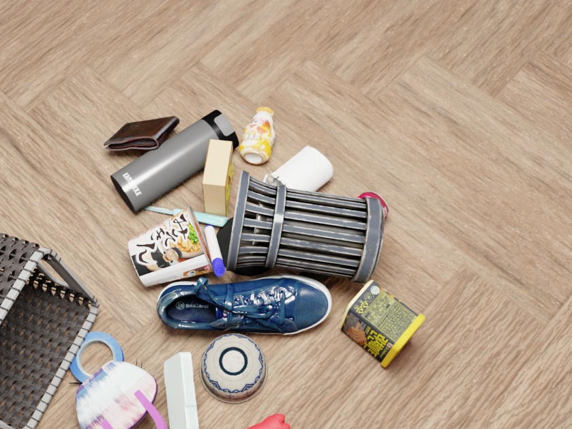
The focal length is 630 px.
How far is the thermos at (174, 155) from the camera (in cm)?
117.1
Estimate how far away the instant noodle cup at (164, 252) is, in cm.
108.7
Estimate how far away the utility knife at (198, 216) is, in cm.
115.8
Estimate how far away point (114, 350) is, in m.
1.05
